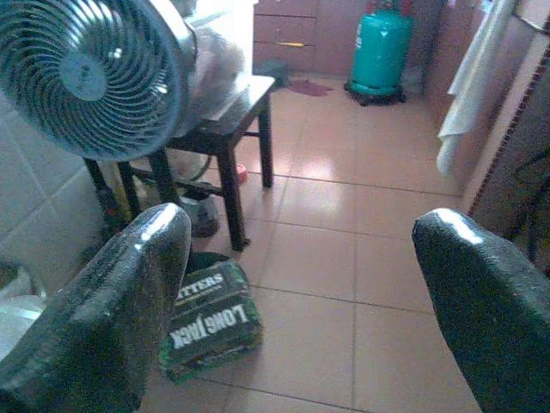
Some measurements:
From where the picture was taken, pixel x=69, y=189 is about 89.6 cm away.
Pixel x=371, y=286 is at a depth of 91.6 cm.
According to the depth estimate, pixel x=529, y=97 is 85.1 cm from the camera.
